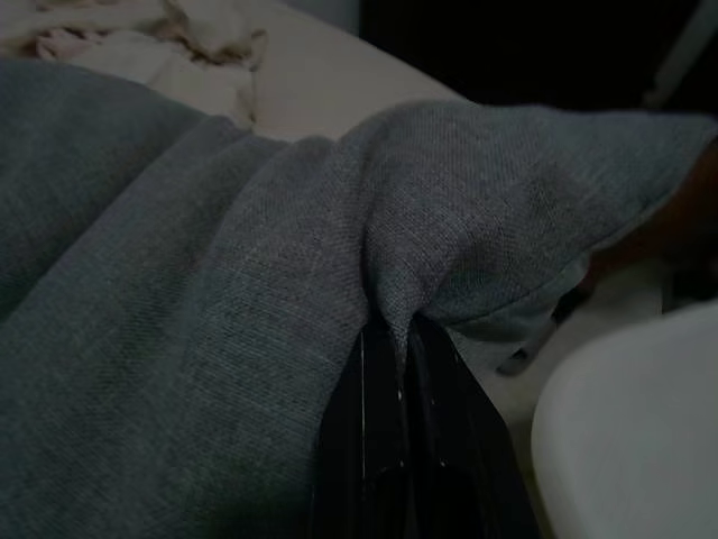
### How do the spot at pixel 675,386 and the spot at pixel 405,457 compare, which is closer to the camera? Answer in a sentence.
The spot at pixel 405,457 is nearer.

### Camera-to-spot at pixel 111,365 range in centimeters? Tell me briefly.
About 9.5 cm from the camera.

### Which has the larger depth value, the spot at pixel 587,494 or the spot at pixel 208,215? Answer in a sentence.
The farther one is the spot at pixel 587,494.

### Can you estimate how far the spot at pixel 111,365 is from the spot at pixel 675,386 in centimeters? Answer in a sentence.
My estimate is 54.4 cm.

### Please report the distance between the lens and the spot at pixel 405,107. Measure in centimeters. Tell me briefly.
Maybe 12.8 cm.

